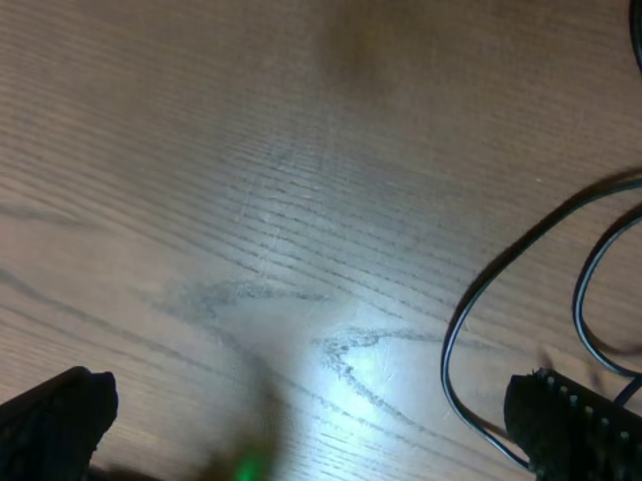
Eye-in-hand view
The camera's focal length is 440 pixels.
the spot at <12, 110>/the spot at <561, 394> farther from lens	spot at <12, 110>
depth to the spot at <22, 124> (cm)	25.0
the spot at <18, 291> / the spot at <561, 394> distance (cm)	32.5
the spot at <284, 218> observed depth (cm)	24.7
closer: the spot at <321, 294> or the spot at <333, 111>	spot at <333, 111>
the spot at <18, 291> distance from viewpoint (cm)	28.8
